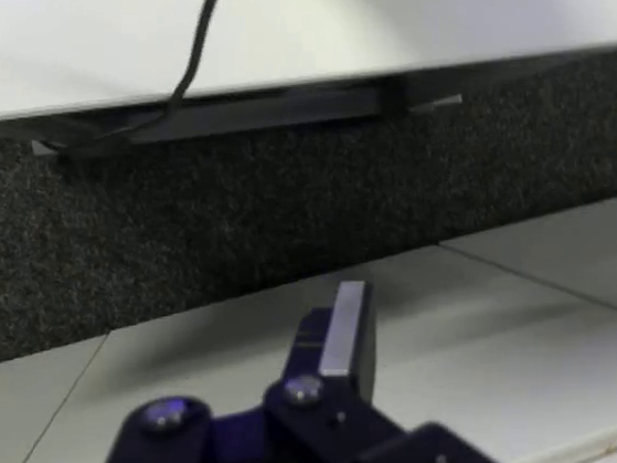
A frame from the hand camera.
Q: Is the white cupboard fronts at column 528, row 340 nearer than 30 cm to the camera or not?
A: no
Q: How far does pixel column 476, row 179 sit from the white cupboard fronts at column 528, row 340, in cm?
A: Just about 85.6 cm.
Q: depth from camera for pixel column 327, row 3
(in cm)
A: It's about 47.6 cm away.
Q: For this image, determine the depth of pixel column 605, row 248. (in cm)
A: It's about 94.2 cm away.
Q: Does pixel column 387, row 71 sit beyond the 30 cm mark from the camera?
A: yes
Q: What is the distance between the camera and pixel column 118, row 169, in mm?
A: Pixel column 118, row 169 sits about 1362 mm away.
